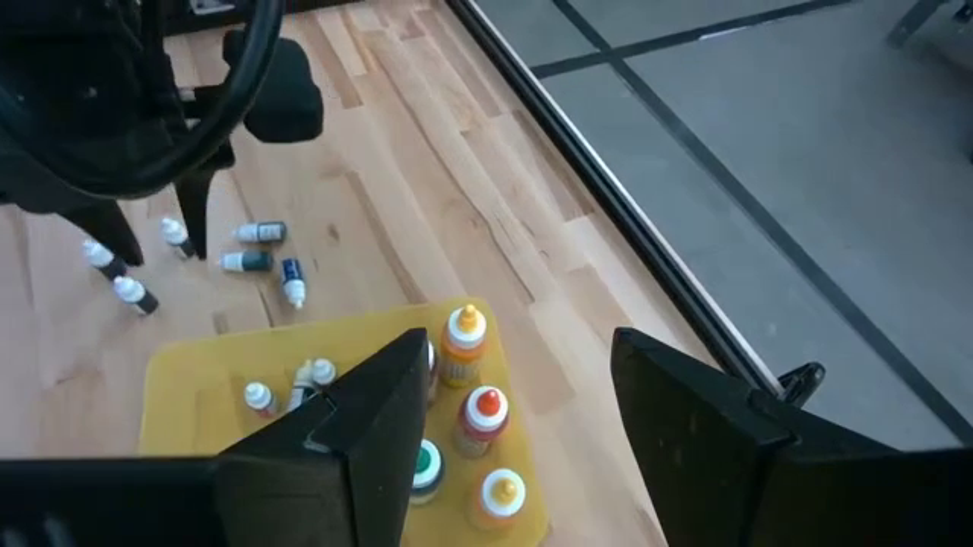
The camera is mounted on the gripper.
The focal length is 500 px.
### Taking x to grow rightward, would the offset dx = x_centre - x_object for the small whitish vial at [295, 289] be positive or negative?
positive

### Is the white-capped vial at [259, 233]'s pixel x-coordinate less than half the image width?
yes

